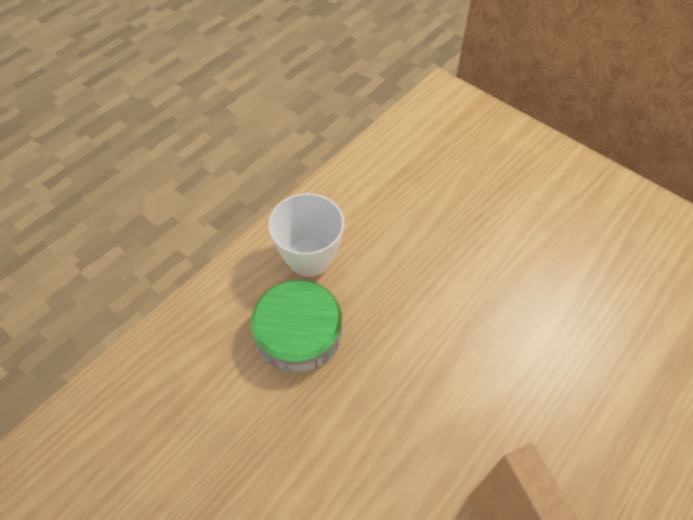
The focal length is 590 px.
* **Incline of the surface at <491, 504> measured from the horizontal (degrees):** 90 degrees
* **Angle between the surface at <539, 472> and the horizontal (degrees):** 0 degrees
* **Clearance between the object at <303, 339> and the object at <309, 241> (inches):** 0.5 inches
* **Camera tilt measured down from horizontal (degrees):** 57 degrees
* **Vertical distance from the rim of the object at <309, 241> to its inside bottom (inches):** 2.3 inches
